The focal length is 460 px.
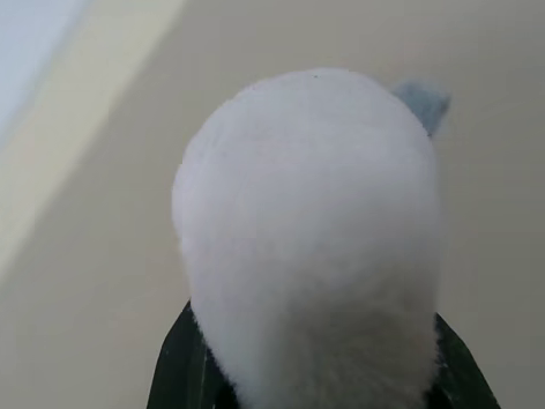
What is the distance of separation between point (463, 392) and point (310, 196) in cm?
3.6

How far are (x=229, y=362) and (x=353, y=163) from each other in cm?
3.3

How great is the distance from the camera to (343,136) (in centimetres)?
6.2

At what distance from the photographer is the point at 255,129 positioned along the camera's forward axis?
5.9 centimetres

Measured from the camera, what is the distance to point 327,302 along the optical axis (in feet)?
0.188

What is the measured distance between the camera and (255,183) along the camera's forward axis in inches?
2.43

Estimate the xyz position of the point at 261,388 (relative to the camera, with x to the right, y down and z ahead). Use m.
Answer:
(-0.001, 0.026, 0.061)

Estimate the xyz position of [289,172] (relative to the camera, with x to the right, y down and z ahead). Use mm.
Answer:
(2, -4, 61)

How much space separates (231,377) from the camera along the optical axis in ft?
0.212

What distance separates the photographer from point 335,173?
2.36 inches

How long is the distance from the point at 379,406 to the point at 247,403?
18 millimetres

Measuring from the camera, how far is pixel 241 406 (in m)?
0.064

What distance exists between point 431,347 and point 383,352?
1.0cm

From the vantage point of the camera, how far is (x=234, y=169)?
0.209 ft

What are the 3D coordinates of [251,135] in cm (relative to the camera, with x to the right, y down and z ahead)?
(-0.3, -0.9, 5.8)

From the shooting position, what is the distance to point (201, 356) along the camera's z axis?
6.6 cm
